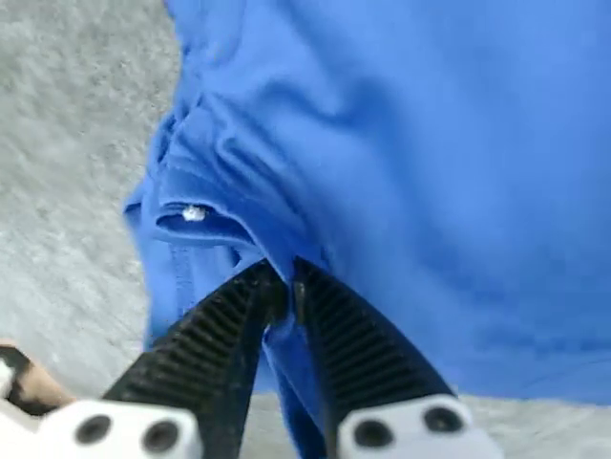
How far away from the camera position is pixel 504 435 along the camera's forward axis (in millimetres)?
206

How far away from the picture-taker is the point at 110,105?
0.475 ft

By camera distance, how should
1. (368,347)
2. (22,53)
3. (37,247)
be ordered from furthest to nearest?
(37,247), (22,53), (368,347)

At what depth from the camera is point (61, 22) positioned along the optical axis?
0.436ft

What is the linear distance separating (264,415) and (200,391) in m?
0.156

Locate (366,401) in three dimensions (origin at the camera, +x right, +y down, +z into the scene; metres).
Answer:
(0.013, 0.034, 0.083)

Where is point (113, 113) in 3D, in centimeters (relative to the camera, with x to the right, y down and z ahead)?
(-6.3, -3.7, 14.6)

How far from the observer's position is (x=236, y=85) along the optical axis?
5.32 inches

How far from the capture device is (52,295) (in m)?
0.198

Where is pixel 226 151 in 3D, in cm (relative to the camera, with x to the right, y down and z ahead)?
(-2.5, -2.4, 14.7)

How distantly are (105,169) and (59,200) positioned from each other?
1.05 inches

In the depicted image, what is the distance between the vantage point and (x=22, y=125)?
0.503ft

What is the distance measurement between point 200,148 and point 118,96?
31 mm

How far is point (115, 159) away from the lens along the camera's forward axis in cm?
15.6

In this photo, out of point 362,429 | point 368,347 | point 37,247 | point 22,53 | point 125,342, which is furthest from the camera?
point 125,342

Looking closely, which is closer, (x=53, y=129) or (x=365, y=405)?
(x=365, y=405)

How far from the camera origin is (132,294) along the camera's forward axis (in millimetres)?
191

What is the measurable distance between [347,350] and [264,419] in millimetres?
156

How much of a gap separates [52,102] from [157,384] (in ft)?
0.362

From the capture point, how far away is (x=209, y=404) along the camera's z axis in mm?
82

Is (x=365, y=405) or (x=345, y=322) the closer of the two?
(x=365, y=405)

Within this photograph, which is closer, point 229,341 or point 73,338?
point 229,341

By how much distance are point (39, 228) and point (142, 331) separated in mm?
64
